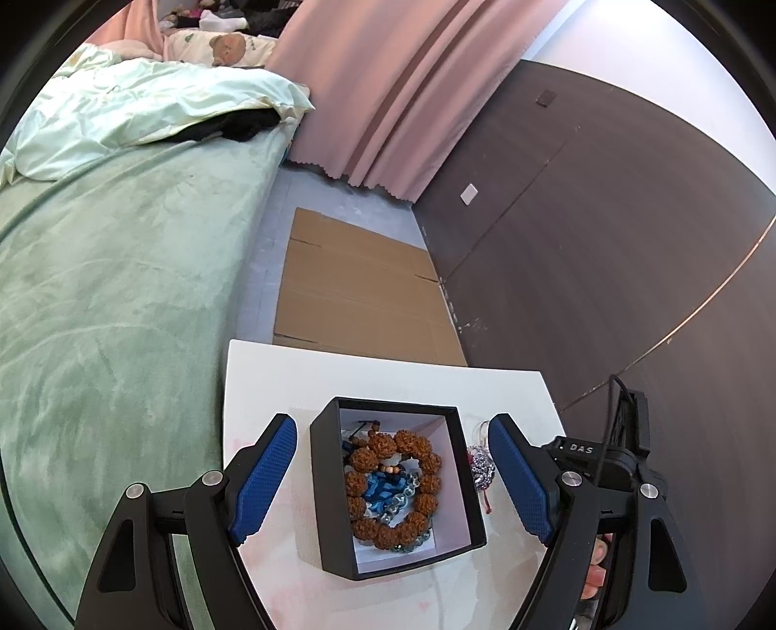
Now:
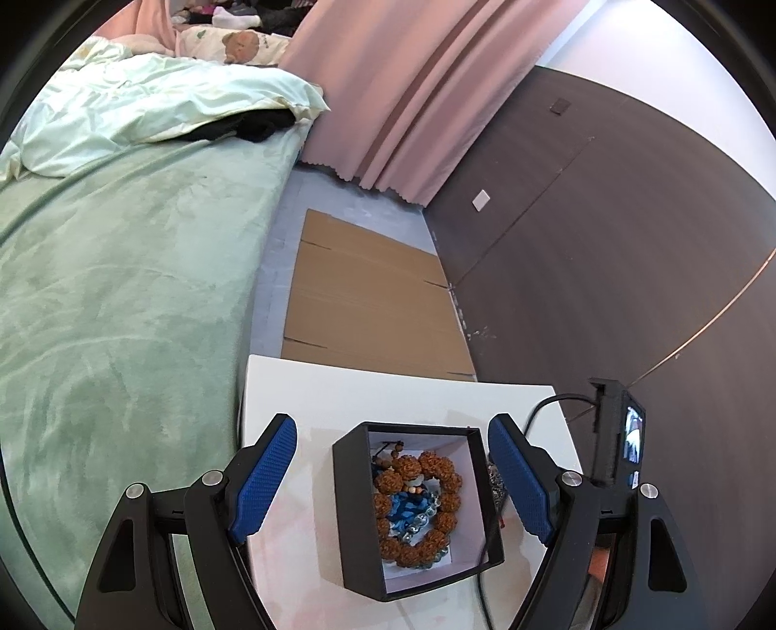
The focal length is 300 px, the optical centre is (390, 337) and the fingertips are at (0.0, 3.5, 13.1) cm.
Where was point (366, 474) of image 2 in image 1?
[337, 450]
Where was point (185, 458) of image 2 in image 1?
[169, 436]
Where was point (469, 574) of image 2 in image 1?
[449, 556]
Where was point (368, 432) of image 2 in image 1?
[340, 408]
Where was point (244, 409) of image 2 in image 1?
[225, 388]
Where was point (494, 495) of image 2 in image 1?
[478, 478]
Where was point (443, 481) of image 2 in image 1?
[422, 461]
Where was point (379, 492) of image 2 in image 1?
[354, 469]
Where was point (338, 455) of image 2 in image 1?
[315, 435]
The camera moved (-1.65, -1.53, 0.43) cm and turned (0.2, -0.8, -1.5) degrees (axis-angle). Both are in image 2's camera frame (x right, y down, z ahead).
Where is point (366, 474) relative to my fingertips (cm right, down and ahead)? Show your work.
Match in image 1: (337, 450)
Lens distortion: small
Corrected for the turn = (337, 450) rotated by (-0.2, 0.8, 1.5) degrees = (338, 450)
Parallax in x = 338 - 366 = -28 px
Pixels from centre = 338 - 390 = -52 px
Depth = (focal length × move right - pixels from centre × move ahead) / parallax = (300 × (-1.65) - (-52) × 0.43) / (-28) = (-495 - (-22.36)) / (-28) = -472.64 / (-28) = 16.9 cm
Right of the camera ≈ -1.5 cm
Down from the camera ≈ 8.4 cm
From the fingertips = (right, down, depth) - fingertips = (-1.5, 8.4, 16.9) - (0.0, 3.5, 13.1) = (-1.5, 4.9, 3.8) cm
Between the fingers? no
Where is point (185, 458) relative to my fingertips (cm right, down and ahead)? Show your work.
Match in image 1: (169, 436)
Lens distortion: too large to triangulate
Depth by eye ≈ 15.6 cm
Right of the camera ≈ -13.9 cm
Down from the camera ≈ 8.2 cm
From the fingertips = (right, down, depth) - fingertips = (-13.9, 8.2, 15.6) - (0.0, 3.5, 13.1) = (-13.9, 4.7, 2.5) cm
Between the fingers? no
